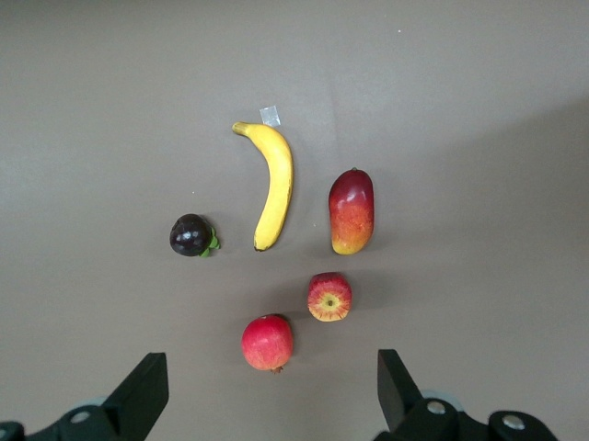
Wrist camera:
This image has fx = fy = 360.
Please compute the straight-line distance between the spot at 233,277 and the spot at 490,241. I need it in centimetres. approx. 39.5cm
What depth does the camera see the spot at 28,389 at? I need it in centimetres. approx. 62.4cm
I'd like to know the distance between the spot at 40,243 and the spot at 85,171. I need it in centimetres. approx. 14.5cm
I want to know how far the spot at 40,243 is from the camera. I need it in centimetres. approx. 57.8cm
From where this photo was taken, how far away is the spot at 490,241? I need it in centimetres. approx. 52.7cm
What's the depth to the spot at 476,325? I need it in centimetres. approx. 54.9cm
